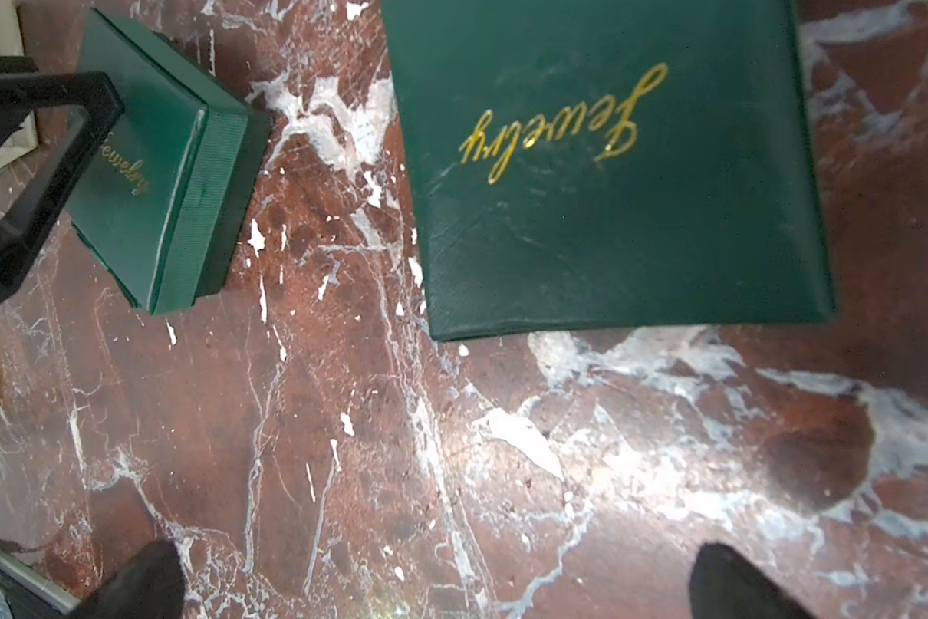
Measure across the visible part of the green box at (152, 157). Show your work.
Real span ≈ 9.1 cm
Opposite edges: (115, 278), (184, 57)
Span in pixels = √((184 - 115)² + (278 - 57)²) = 232 px
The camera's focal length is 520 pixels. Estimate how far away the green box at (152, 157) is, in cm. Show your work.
Depth = focal length × real span / span in pixels = 520 × 9.1 / 232 = 20.4 cm
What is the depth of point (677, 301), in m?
0.100
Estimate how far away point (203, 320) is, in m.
0.248
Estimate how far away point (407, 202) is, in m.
0.178
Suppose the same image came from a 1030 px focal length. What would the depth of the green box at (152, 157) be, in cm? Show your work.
Depth = focal length × real span / span in pixels = 1030 × 9.1 / 232 = 40.4 cm
